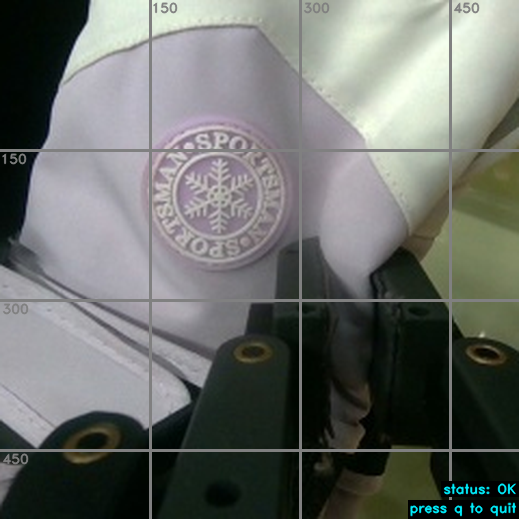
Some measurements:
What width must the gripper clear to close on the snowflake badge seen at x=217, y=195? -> Around 28 millimetres.
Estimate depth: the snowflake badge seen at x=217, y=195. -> Around 96 millimetres.
